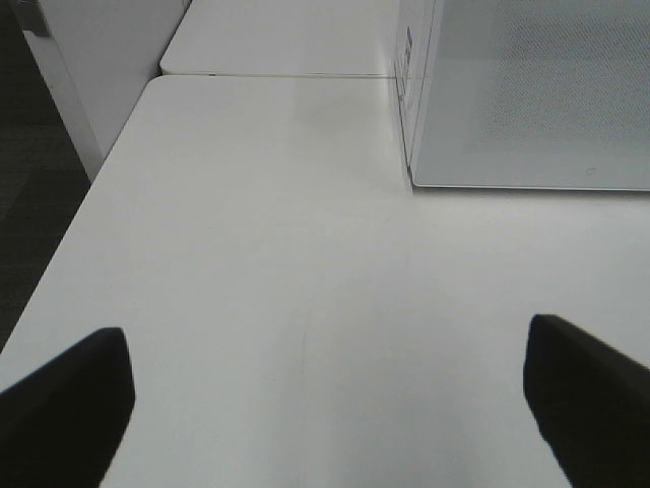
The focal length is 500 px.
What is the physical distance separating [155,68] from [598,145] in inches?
22.78

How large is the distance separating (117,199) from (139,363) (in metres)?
0.204

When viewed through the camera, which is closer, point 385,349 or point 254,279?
point 385,349

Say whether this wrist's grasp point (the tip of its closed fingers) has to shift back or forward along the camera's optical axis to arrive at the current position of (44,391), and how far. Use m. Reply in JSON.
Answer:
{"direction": "back", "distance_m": 0.032}

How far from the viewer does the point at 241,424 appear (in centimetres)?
37.0

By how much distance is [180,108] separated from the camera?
0.657 meters

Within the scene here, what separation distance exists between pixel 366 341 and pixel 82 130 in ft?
1.255

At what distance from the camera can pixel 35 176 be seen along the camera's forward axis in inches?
66.70

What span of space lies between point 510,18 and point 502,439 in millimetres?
317

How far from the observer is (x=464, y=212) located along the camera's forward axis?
0.518m

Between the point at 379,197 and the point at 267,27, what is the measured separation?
0.424 metres

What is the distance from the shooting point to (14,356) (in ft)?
1.344

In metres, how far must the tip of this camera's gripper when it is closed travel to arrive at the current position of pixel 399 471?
0.270

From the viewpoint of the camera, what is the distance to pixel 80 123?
54.5 cm

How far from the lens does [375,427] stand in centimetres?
36.7

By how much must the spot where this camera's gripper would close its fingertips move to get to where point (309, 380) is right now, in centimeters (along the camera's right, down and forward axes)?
(-1.1, 9.2, 27.2)

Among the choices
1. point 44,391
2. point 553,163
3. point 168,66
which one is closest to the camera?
point 44,391

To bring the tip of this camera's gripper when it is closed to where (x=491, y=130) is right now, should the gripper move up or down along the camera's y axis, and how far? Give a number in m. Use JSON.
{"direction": "up", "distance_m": 0.117}

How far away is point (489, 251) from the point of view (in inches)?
18.95

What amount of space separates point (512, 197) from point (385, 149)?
152mm

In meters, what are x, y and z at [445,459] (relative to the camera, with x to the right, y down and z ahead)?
(0.085, 0.165, 0.352)

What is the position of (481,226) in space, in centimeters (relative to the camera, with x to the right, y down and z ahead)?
(16.0, 0.4, 50.5)

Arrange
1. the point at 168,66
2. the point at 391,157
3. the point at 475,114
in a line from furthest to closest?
the point at 168,66, the point at 391,157, the point at 475,114

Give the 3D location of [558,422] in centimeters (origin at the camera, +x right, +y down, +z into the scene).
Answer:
(5.0, 4.2, 10.7)

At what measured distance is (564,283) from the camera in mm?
456

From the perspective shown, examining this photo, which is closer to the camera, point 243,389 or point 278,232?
point 243,389

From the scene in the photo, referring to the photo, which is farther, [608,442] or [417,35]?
[417,35]
